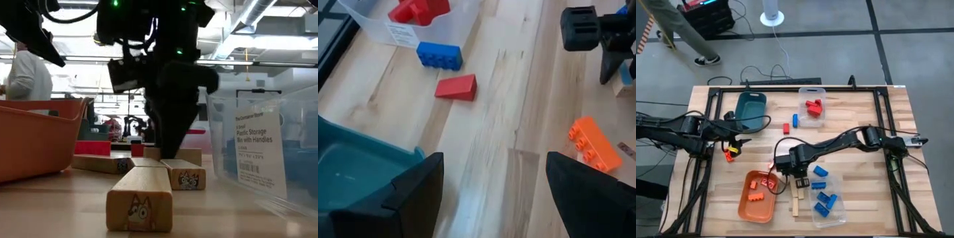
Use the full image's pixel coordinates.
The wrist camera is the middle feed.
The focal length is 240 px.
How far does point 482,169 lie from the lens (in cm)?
29.1

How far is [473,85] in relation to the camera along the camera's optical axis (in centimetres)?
32.9

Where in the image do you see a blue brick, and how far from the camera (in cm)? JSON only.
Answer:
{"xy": [440, 56], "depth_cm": 34.7}

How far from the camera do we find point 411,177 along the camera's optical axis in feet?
0.25

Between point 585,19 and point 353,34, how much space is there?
38.9cm

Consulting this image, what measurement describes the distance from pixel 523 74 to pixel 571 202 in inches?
11.23

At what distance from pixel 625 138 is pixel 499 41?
23.2 cm

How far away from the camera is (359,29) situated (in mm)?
435

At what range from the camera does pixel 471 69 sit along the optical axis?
365mm

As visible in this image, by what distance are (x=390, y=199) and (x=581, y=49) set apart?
252 millimetres

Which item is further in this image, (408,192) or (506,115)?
(506,115)

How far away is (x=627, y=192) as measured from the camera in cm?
6.7

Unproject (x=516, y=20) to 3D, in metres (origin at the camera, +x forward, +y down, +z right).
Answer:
(0.404, -0.168, 0.066)

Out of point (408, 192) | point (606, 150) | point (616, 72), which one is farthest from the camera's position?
point (616, 72)

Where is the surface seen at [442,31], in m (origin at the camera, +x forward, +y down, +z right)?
(0.338, -0.126, -0.050)

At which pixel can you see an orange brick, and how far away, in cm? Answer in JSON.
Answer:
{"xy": [594, 141], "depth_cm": 26.1}

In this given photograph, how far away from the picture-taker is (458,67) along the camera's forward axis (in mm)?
360

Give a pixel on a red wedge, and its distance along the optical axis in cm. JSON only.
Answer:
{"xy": [455, 87], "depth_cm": 33.2}

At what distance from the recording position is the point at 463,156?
0.30m
